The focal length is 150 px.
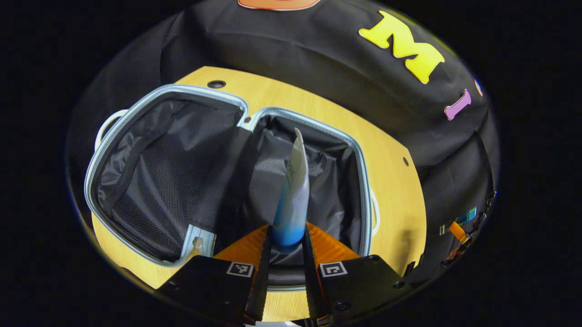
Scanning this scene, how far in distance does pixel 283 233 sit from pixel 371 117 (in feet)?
2.08

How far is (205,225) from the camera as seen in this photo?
0.371 feet

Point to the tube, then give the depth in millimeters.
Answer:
(293,195), 98 millimeters

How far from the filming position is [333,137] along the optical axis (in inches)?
11.06

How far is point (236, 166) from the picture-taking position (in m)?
0.16

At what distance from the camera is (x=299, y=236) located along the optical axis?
0.370 ft

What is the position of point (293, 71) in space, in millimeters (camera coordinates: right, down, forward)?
(11, -369, 398)

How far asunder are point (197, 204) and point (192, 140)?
0.12 m

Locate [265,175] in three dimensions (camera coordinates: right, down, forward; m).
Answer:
(-0.038, 0.016, 0.230)

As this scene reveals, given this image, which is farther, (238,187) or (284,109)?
(284,109)

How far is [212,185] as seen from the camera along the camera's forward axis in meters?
0.14

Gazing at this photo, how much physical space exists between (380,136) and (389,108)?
0.482 ft

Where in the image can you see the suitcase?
[136,122]

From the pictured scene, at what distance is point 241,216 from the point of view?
17.8 centimetres

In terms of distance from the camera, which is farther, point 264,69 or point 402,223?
point 264,69

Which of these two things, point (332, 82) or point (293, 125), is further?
point (332, 82)

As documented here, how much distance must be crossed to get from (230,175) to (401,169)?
24.60 inches

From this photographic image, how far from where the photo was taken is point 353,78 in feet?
1.24

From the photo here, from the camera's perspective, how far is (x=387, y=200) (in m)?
0.34
